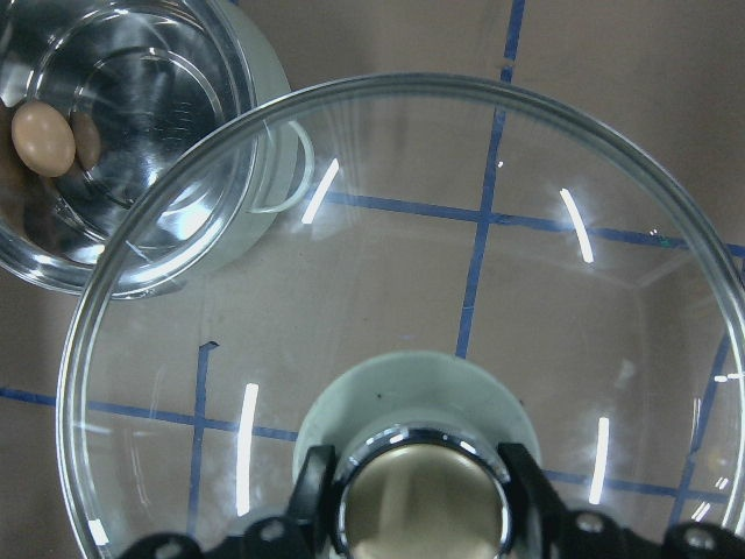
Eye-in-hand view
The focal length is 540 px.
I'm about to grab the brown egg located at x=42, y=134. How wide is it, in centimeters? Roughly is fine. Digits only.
4

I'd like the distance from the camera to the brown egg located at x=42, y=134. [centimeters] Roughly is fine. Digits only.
42

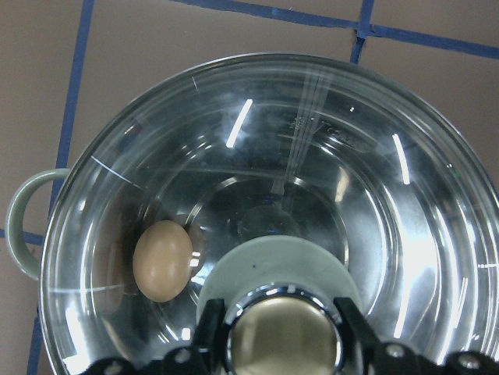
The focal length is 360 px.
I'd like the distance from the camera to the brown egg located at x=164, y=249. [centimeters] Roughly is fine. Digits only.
25

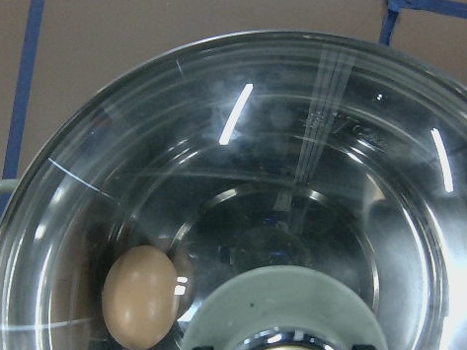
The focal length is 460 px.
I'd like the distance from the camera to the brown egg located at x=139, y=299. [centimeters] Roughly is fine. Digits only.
25

